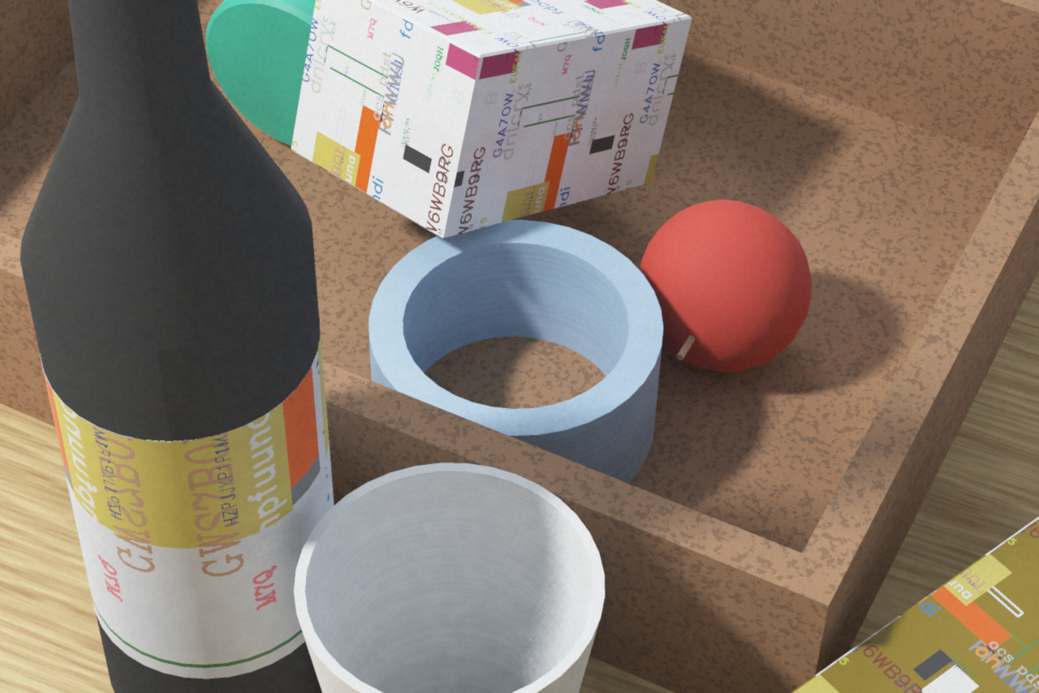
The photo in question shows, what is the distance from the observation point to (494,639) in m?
0.69

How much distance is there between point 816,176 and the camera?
2.870 feet

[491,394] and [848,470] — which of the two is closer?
[848,470]

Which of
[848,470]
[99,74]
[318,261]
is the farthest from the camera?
[318,261]

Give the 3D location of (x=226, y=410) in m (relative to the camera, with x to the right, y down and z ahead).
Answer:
(-0.076, 0.017, 0.586)

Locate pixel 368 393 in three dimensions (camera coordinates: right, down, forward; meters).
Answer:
(-0.047, 0.015, 0.701)

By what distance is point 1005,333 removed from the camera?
32.22 inches

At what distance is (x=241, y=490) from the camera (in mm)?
611

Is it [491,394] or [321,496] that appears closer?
[321,496]

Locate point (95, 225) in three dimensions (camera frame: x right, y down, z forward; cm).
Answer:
(-10.4, -3.0, 55.2)

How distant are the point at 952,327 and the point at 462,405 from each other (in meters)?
0.16

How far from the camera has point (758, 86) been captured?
0.91 metres

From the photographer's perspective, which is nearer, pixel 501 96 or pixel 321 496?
pixel 321 496

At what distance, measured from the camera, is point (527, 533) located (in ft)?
2.14

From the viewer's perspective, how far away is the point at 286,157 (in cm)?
87.8

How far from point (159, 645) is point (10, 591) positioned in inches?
3.94

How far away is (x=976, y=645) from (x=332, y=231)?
0.31 metres

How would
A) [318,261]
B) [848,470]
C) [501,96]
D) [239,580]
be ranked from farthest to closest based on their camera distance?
1. [318,261]
2. [501,96]
3. [848,470]
4. [239,580]

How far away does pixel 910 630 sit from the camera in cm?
67.0

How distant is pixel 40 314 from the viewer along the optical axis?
22.67 inches

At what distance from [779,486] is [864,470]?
0.09 metres

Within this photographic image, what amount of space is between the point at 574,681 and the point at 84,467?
14.6 cm

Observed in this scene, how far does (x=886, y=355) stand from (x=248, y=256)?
32.0 centimetres
